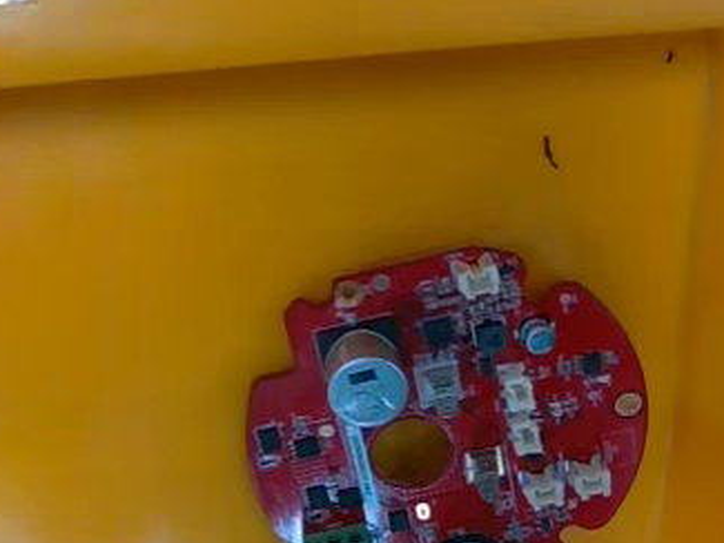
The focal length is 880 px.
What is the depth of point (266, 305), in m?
0.19
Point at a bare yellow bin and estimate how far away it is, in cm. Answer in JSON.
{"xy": [76, 47], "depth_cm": 10.3}
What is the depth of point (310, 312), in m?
0.19
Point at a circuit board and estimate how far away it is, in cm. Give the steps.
Pixel: (529, 423)
Edges: (247, 430), (646, 421)
Size in the image = √((646 − 247)² + (430 − 421)²) = 399 px
Actual size ≈ 9.1 cm
Depth = focal length × actual size ÷ size in the image = 880 × 9.1 ÷ 399 = 20.1 cm
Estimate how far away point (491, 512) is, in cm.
20.8
